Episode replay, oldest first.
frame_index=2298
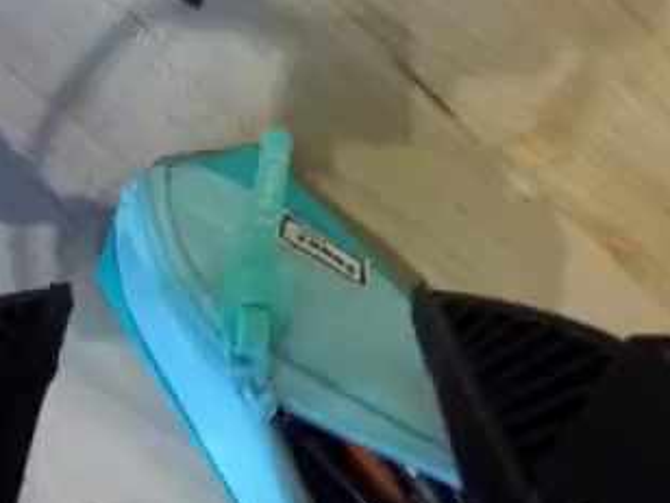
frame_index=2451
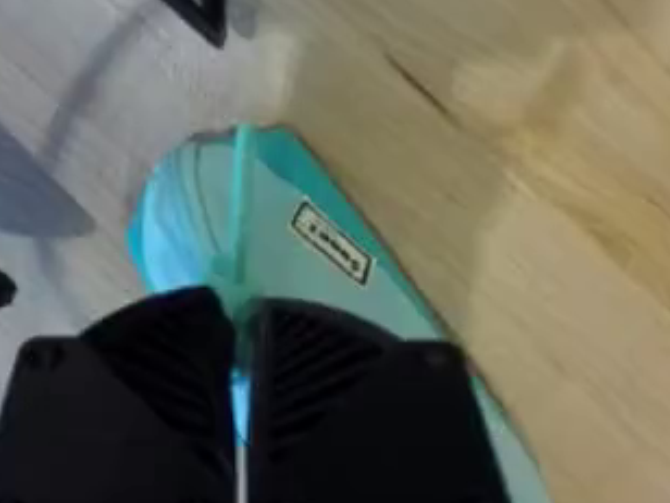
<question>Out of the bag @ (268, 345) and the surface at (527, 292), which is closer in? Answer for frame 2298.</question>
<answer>The bag @ (268, 345) is nearer the lens.</answer>
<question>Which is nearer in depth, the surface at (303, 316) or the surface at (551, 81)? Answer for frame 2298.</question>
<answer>The surface at (303, 316) is closer.</answer>
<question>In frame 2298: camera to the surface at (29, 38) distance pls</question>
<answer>It's 26.6 cm away.</answer>
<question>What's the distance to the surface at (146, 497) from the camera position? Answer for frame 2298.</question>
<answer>It's 31.9 cm away.</answer>
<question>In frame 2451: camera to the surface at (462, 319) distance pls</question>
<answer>32.7 cm, roughly.</answer>
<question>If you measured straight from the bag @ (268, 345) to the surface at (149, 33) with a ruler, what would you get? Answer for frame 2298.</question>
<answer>About 12.9 cm, straight-line.</answer>
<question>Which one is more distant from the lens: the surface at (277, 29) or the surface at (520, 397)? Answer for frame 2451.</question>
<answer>The surface at (520, 397) sits farther back.</answer>
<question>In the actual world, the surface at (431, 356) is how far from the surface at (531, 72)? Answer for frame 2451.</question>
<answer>roughly 19.2 cm</answer>
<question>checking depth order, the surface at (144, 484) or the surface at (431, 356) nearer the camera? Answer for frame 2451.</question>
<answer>Should be the surface at (144, 484).</answer>
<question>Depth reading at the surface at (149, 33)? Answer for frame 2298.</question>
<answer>27.0 cm.</answer>
